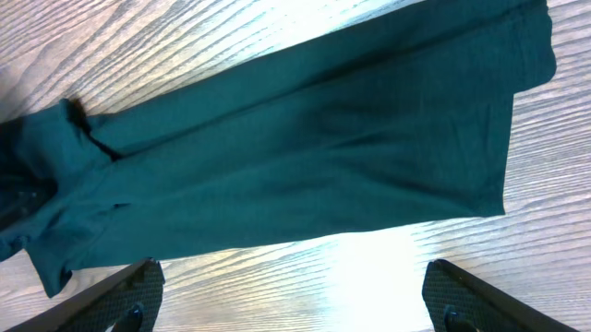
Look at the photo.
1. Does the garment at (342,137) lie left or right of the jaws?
right
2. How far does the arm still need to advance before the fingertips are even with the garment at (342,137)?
around 18.8 centimeters
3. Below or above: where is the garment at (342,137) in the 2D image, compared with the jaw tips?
above
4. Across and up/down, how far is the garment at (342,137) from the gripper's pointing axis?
right 4.4 centimeters; down 2.0 centimeters
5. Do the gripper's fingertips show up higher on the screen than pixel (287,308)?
yes
